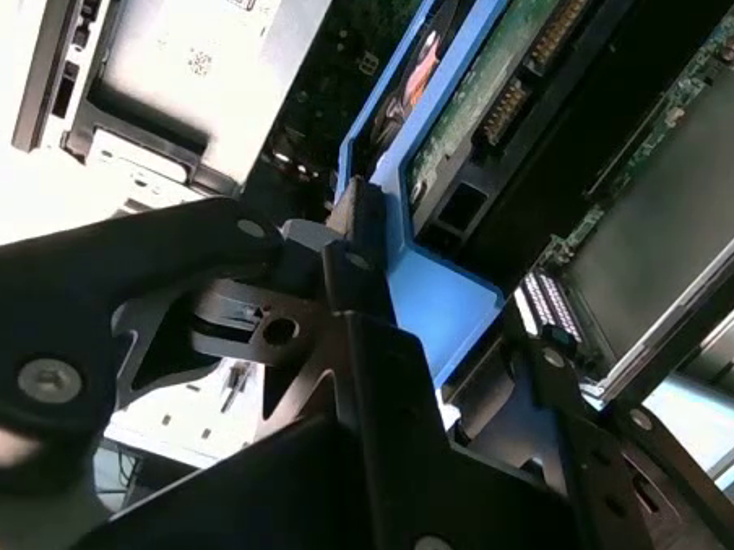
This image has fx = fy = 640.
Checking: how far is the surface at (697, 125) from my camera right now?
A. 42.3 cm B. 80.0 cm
A. 42.3 cm
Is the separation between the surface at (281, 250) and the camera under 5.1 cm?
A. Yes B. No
B. No
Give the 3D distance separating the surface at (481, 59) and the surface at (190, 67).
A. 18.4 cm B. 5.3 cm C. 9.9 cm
A. 18.4 cm
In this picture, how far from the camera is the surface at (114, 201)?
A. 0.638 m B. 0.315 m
B. 0.315 m
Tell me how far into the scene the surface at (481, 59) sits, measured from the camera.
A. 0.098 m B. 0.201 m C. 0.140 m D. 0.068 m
C. 0.140 m
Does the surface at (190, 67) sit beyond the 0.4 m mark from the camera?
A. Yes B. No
B. No
